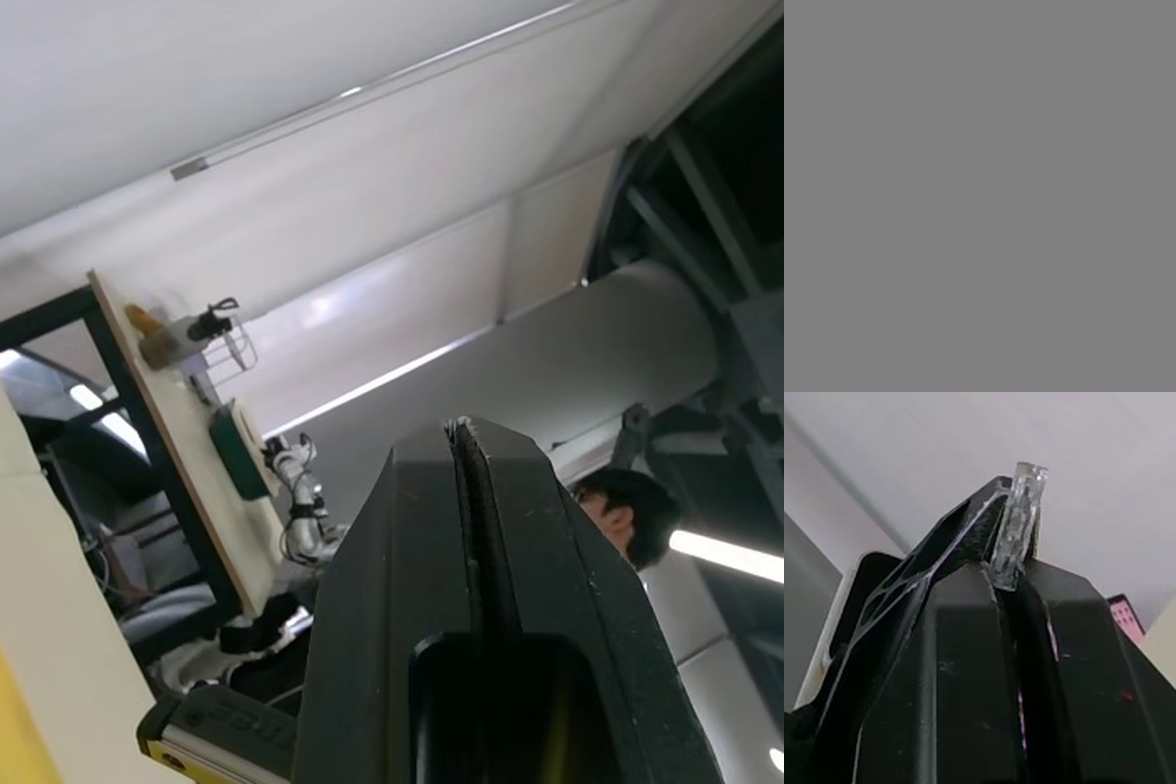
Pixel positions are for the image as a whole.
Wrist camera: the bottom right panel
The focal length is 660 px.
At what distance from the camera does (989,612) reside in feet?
0.24

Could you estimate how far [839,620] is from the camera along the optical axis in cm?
18.3

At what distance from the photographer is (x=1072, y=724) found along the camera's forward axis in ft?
0.21

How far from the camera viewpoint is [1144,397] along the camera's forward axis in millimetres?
866

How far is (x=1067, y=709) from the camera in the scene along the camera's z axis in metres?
0.06

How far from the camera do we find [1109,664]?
69mm

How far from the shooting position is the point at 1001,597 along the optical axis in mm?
89

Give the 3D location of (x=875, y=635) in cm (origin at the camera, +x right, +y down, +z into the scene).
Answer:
(-2.0, 0.9, 12.4)

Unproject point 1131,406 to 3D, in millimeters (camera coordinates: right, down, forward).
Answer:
(203, -243, 886)

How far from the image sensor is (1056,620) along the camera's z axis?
2.91 inches
